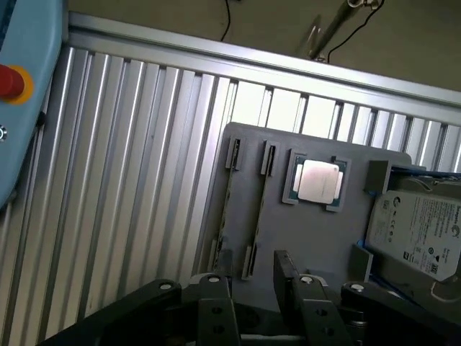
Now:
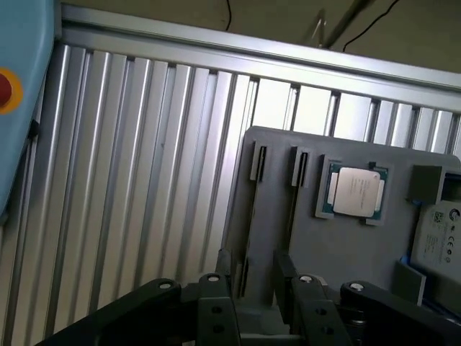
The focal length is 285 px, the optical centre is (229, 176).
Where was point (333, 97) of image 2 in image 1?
[303, 99]
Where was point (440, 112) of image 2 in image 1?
[395, 115]
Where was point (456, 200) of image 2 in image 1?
[399, 189]
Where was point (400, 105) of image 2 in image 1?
[361, 108]
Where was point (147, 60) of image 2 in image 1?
[141, 63]
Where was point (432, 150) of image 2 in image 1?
[388, 148]
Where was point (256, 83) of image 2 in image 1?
[236, 85]
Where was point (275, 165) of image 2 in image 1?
[249, 157]
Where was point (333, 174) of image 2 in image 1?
[299, 165]
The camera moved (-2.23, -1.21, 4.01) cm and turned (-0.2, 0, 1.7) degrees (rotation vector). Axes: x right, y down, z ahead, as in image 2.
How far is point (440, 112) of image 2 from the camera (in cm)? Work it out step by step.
In image 1: (395, 115)
Lens distortion: small
Corrected for the turn = (395, 115) rotated by (0.2, 0, -1.7) degrees = (393, 109)
Parallax in x = 393 - 440 = -47 px
Pixels from centre = 393 - 229 = 164 px
Depth = (focal length * move right - pixels from centre * move ahead) / parallax = (285 * (-2.23) - 164 * 4.01) / (-47) = (-635.55 - 657.64) / (-47) = -1293.19 / (-47) = 27.5 cm
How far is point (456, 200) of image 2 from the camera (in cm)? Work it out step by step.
In image 1: (399, 189)
Lens distortion: small
Corrected for the turn = (399, 189) rotated by (0.2, 0, -1.7) degrees = (399, 183)
Parallax in x = 399 - 456 = -57 px
Pixels from centre = 399 - 229 = 170 px
Depth = (focal length * move right - pixels from centre * move ahead) / parallax = (285 * (-2.23) - 170 * 4.01) / (-57) = (-635.55 - 681.7) / (-57) = -1317.25 / (-57) = 23.1 cm
